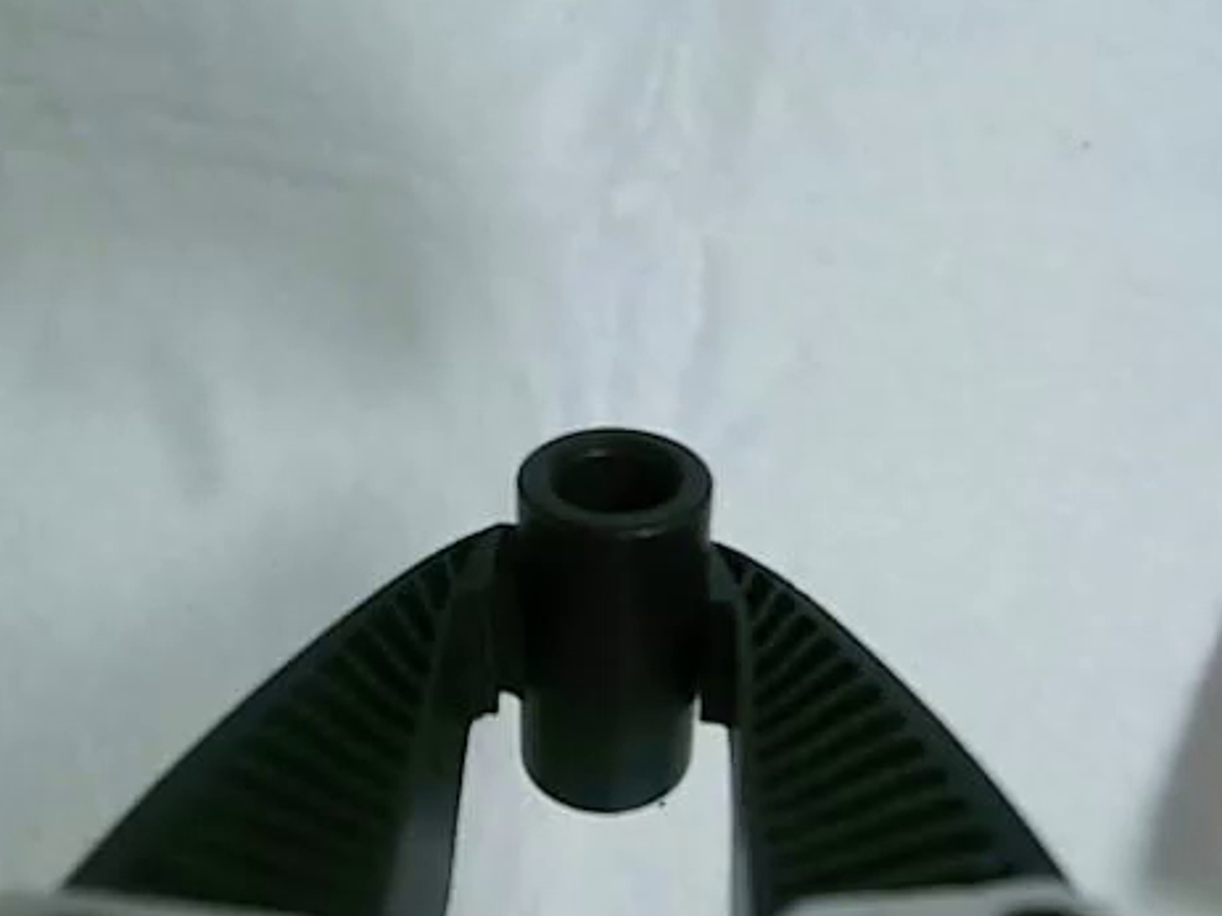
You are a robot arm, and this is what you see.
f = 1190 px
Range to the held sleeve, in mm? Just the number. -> 118
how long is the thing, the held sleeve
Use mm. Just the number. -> 43
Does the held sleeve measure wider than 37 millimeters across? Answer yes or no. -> no
